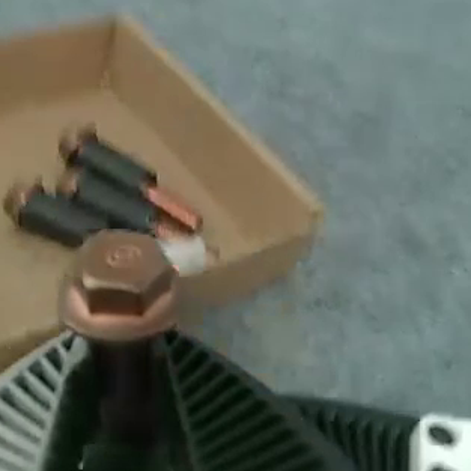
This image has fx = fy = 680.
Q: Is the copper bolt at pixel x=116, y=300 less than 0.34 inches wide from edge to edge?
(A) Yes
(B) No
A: B
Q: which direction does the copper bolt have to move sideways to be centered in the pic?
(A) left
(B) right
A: B
